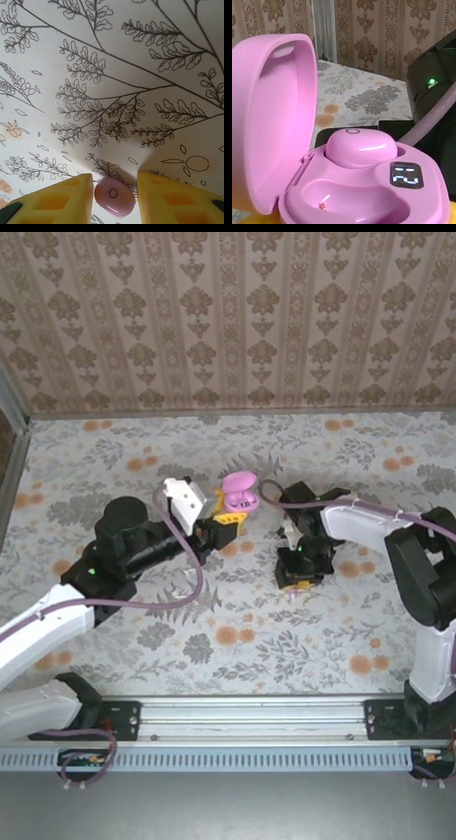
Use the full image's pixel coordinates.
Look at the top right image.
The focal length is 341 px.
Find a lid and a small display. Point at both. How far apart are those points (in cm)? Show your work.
Lid: pixel (259, 118), depth ≈ 8.6 cm
Small display: pixel (405, 174), depth ≈ 8.8 cm
Difference in the image plane ≈ 4.0 cm
Depth difference = 8.8 - 8.6 = 0.2 cm
Distance = √(difference in the image plane² + depth difference²) = √(4.0² + 0.2²) = 4.0 cm
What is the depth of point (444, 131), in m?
0.195
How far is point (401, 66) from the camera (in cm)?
83.3
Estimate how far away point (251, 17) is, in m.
0.701
